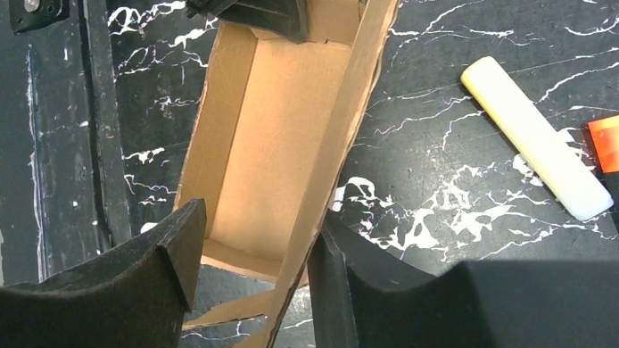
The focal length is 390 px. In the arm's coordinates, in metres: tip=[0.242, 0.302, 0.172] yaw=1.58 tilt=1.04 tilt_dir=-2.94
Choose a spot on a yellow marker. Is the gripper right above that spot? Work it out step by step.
Yellow marker: at (567, 176)
Going straight down, the gripper lands at: (319, 210)
Error right in the picture: about 0.158 m
Error up in the picture: about 0.020 m
Picture right, in the arm's axes = (cos(yaw), sin(yaw)) = (cos(1.58), sin(1.58)) = (-0.009, 1.000)
Picture up, in the arm's axes = (-sin(yaw), cos(yaw)) = (-1.000, -0.009)
Move = error right * picture right + error up * picture up = 0.158 * (-0.009, 1.000) + 0.020 * (-1.000, -0.009) = (-0.021, 0.158) m
New position = tip + move = (0.242, 0.302) + (-0.021, 0.158) = (0.221, 0.460) m
Length of the move = sqrt((-0.021)^2 + 0.158^2) = 0.159 m
Lined up (within 0.02 m)? 0.159 >= 0.02, so no
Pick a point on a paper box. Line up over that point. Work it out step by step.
Paper box: at (286, 91)
Going straight down, the gripper lands at: (319, 210)
Error right in the picture: about -0.020 m
Error up in the picture: about 0.089 m
Picture right, in the arm's axes = (cos(yaw), sin(yaw)) = (cos(1.58), sin(1.58)) = (-0.009, 1.000)
Picture up, in the arm's axes = (-sin(yaw), cos(yaw)) = (-1.000, -0.009)
Move = error right * picture right + error up * picture up = -0.020 * (-0.009, 1.000) + 0.089 * (-1.000, -0.009) = (-0.089, -0.021) m
New position = tip + move = (0.242, 0.302) + (-0.089, -0.021) = (0.153, 0.281) m
Length of the move = sqrt((-0.089)^2 + (-0.021)^2) = 0.091 m
Lined up already (within 0.02 m)? 0.091 >= 0.02, so no
